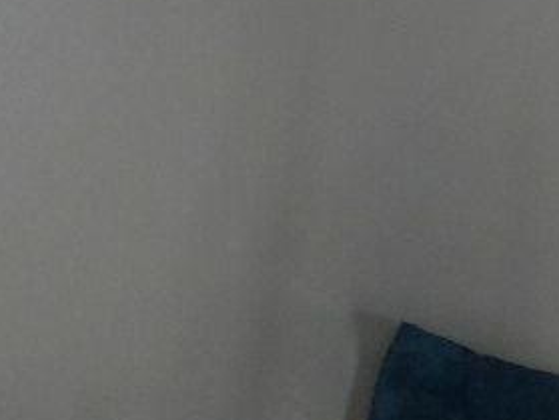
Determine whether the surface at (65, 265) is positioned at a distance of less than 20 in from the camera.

Yes.

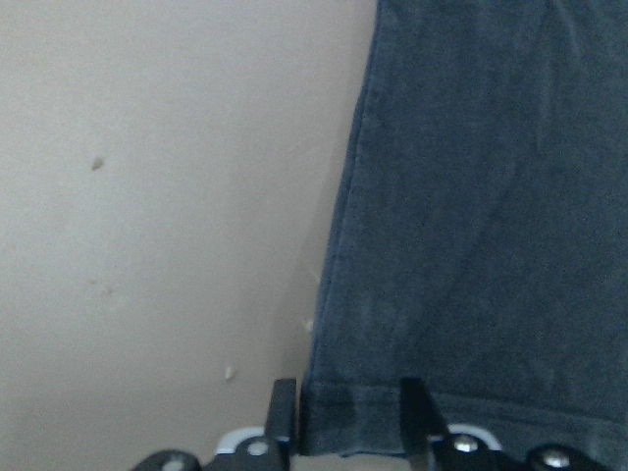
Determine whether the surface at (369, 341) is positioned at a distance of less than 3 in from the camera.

No.

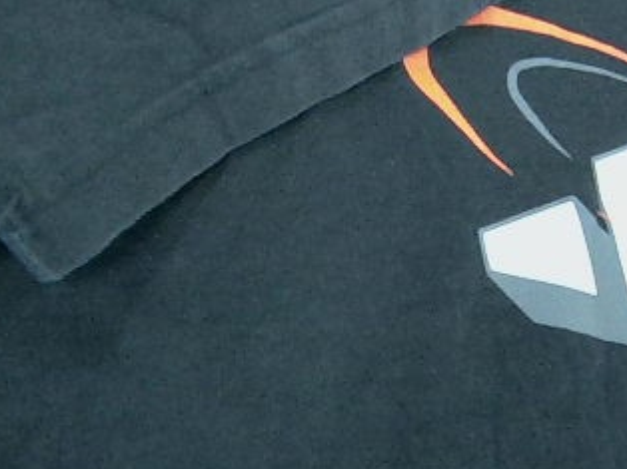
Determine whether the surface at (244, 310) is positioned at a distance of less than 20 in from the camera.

Yes.

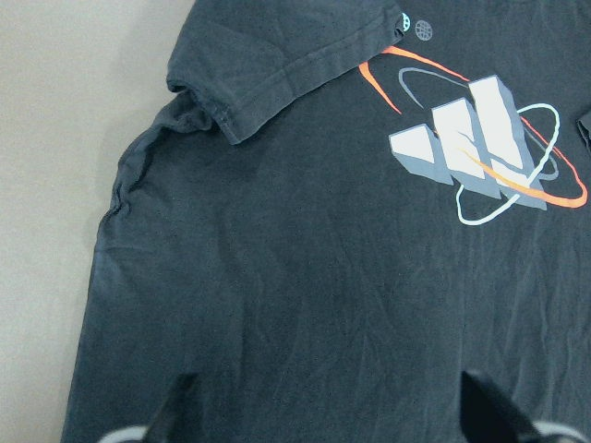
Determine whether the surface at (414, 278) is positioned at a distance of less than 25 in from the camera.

Yes.

